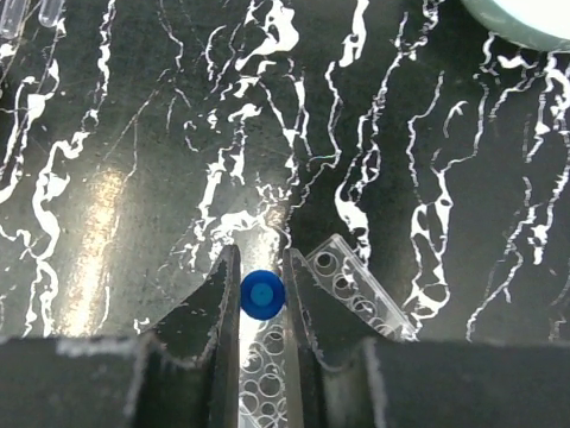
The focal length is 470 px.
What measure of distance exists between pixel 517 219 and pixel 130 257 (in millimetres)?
272

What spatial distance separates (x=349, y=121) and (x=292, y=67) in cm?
5.6

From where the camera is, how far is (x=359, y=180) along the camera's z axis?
1.069 ft

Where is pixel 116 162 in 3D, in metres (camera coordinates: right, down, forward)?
(-0.122, -0.038, 0.333)

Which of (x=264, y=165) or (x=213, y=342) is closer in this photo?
(x=213, y=342)

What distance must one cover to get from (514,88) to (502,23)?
6.7cm

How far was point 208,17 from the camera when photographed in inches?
12.91

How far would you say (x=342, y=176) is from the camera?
12.85 inches

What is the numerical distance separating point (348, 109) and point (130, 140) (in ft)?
0.519

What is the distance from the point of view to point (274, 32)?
1.070ft

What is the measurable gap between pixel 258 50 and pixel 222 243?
5.49 inches

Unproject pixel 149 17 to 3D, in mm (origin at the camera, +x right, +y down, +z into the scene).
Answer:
(-99, -144, 330)

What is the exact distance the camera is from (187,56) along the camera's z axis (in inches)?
12.96

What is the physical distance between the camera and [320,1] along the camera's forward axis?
0.325 metres

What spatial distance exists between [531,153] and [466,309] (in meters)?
0.115

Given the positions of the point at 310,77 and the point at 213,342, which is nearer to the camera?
the point at 213,342

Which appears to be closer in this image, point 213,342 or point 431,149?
point 213,342

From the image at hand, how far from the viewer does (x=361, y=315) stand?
32.7cm

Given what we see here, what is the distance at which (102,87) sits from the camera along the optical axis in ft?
1.089

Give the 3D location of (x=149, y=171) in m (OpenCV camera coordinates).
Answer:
(-0.098, -0.031, 0.332)

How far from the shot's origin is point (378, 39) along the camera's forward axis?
32.3cm
